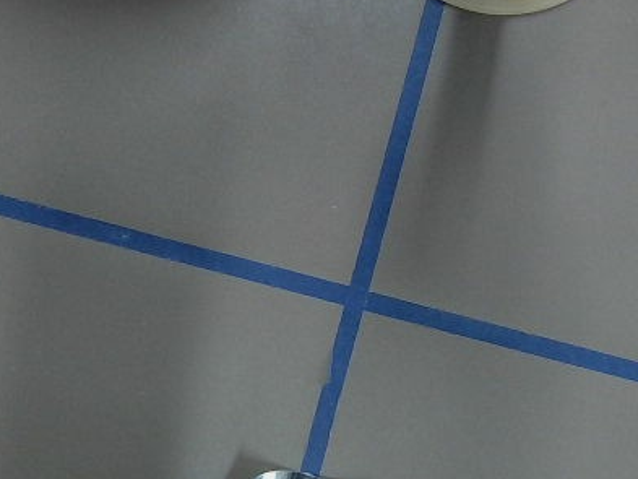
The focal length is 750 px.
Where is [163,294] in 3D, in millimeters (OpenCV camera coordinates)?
(-76, 27, 369)

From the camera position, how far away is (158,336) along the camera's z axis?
0.37m

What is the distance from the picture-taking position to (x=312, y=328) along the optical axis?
14.68 inches

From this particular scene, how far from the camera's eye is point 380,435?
37.4cm

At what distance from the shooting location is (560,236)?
0.38 metres

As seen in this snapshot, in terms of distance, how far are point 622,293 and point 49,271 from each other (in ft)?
0.94

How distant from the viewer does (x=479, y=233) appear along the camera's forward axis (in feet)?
1.25

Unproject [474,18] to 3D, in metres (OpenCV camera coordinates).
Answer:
(0.080, -0.113, 0.383)

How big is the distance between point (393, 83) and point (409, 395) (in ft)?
0.52

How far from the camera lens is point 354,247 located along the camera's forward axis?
1.232ft

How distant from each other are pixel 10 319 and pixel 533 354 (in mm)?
258

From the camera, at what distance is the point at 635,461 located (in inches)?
15.02

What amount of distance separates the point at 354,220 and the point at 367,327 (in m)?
0.05

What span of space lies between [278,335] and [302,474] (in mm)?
68

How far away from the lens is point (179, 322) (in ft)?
1.21

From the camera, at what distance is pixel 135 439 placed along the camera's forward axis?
366 millimetres

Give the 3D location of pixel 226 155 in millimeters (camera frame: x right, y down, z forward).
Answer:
(-46, -42, 373)

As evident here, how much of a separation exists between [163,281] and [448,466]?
169mm
